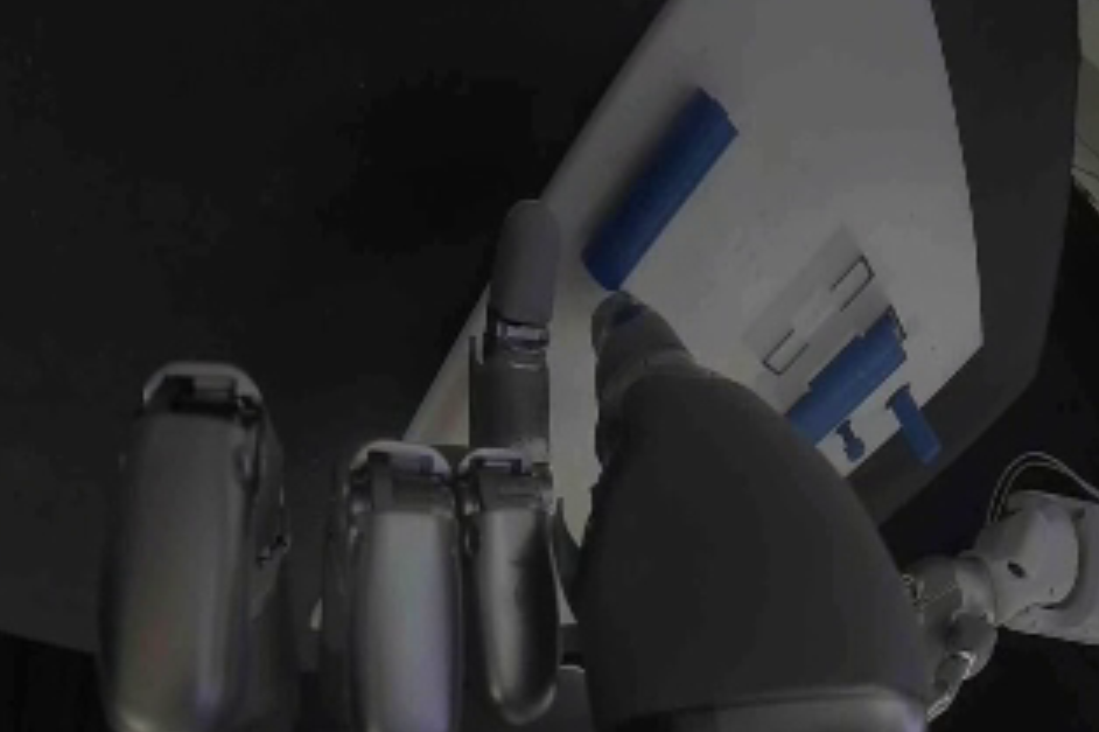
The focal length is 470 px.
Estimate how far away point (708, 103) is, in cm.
10.7
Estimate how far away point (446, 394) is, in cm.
16.1
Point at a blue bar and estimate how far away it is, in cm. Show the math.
Pixel: (659, 183)
Edges: (592, 275), (720, 104)
Size in the image = √((720 - 592)² + (275 - 104)²) = 214 px
Actual size ≈ 5.1 cm
Depth = focal length · actual size / size in the image = 470 · 5.1 / 214 = 11.2 cm
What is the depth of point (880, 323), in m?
0.181
